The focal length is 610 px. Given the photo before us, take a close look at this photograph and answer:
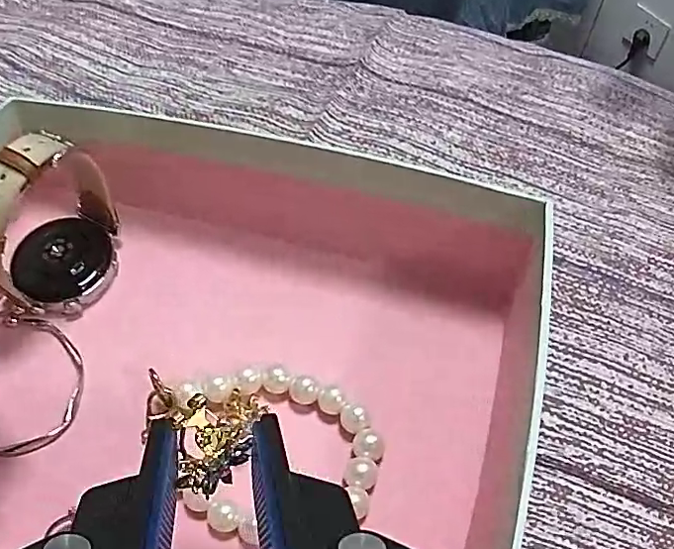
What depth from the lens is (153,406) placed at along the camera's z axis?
0.579 ft

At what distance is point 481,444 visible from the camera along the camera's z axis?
7.11 inches

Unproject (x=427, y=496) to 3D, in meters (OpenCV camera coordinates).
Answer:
(0.028, 0.064, 0.169)

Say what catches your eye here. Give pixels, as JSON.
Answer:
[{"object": "thin silver bangle", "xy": [32, 394]}]

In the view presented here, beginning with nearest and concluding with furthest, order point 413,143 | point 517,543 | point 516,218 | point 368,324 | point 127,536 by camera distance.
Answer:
point 127,536 → point 517,543 → point 516,218 → point 368,324 → point 413,143

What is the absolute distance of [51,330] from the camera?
0.193 meters

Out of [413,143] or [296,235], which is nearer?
[296,235]

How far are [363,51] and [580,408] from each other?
0.717 feet

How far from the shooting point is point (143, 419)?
0.179 m

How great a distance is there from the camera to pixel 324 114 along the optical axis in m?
0.275

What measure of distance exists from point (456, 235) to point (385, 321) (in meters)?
0.038

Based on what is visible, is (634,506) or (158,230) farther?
(158,230)

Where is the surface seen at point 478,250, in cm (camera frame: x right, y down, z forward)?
(4.8, -0.8, 20.0)

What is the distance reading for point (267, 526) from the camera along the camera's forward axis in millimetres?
89

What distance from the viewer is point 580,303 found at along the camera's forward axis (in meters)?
0.220

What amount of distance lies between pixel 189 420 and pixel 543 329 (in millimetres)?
104

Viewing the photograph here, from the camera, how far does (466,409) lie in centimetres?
18.8

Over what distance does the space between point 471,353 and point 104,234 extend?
139 mm
